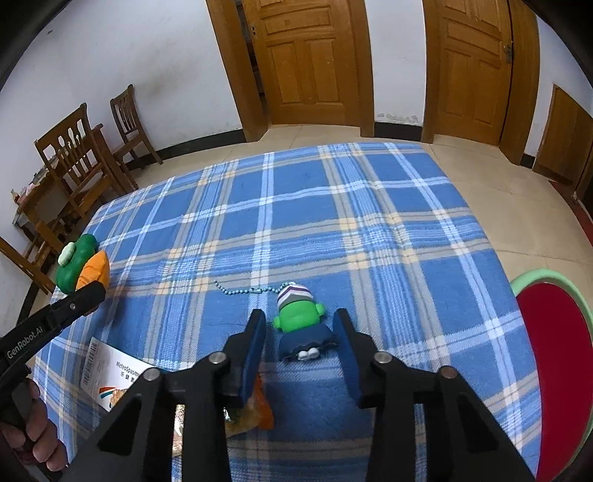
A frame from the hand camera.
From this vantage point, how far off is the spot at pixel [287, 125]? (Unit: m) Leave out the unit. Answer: 1.720
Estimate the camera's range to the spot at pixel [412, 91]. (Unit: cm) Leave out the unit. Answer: 103.2
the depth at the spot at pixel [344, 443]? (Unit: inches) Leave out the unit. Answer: 3.3
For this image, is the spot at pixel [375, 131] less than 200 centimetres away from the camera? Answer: Yes
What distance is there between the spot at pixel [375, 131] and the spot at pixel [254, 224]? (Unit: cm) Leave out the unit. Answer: 156.1
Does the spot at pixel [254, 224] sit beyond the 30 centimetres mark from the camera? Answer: No
